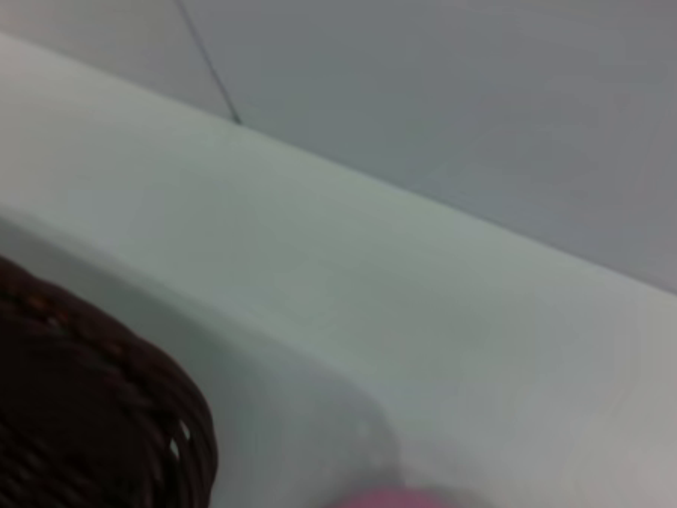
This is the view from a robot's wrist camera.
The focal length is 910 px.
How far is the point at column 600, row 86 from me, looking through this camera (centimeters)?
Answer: 25.0
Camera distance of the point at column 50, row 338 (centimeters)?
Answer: 26.2
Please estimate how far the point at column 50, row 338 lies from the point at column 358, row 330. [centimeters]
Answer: 12.5
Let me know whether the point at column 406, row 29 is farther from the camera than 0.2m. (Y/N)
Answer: Y.
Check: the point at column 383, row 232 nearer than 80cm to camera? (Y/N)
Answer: Y.
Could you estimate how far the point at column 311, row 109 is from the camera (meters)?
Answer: 0.361
